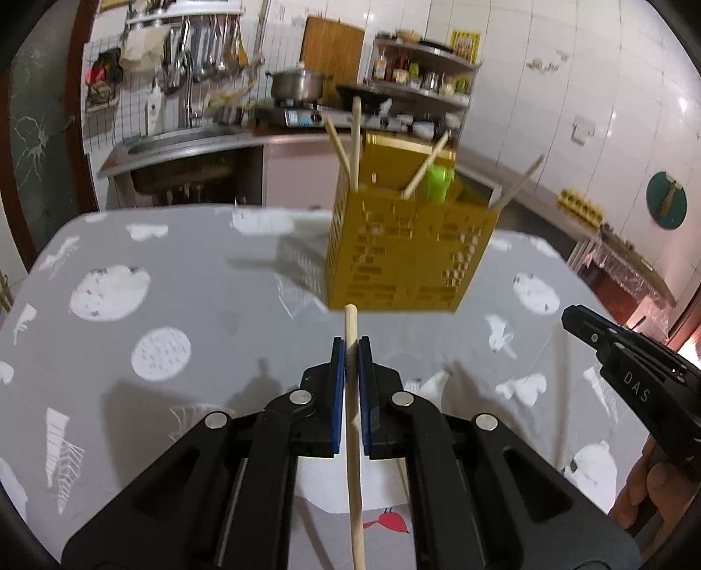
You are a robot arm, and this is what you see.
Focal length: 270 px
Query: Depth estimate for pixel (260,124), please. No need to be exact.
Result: Looks like 104 centimeters.
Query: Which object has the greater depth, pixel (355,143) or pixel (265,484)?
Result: I'd go with pixel (355,143).
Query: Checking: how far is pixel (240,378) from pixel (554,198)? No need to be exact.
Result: About 162 centimeters, straight-line.
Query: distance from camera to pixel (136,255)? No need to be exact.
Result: Roughly 27 centimeters.
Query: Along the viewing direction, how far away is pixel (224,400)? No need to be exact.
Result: That's 18 centimeters.
